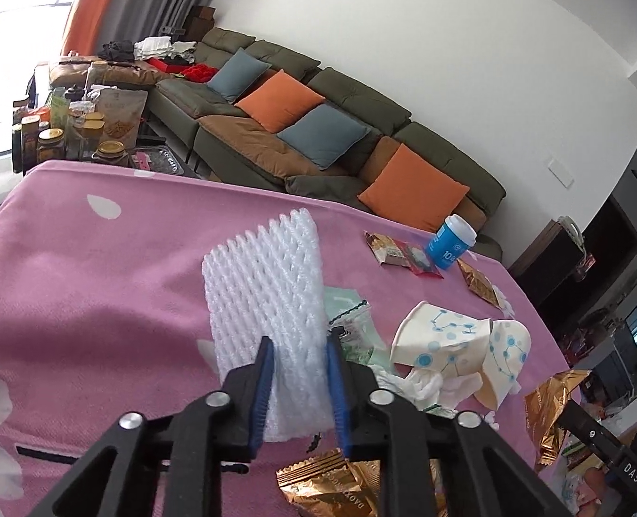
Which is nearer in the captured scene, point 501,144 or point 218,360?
point 218,360

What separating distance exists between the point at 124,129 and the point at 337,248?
83.8cm

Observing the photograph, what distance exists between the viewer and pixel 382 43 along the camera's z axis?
1.575 m

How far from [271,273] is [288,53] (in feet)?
7.420

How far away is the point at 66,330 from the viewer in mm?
96

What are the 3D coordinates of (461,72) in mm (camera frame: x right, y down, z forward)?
(919, -1177, 1381)

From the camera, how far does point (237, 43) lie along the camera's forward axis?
1919 mm

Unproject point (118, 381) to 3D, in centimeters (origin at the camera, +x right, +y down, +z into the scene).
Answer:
(-9.5, 5.8, 10.4)

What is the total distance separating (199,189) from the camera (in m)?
0.247

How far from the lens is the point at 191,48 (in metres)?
2.055

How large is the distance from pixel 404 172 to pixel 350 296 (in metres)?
1.261

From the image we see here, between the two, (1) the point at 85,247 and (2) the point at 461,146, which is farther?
(2) the point at 461,146

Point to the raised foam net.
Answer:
[268, 291]

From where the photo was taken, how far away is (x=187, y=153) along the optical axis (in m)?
1.510

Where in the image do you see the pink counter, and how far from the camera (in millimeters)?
(61, 305), 101 millimeters

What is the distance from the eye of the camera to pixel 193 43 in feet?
6.865

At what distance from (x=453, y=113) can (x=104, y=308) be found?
1924 mm

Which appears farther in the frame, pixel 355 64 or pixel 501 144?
pixel 355 64

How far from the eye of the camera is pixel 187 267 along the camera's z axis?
0.588ft
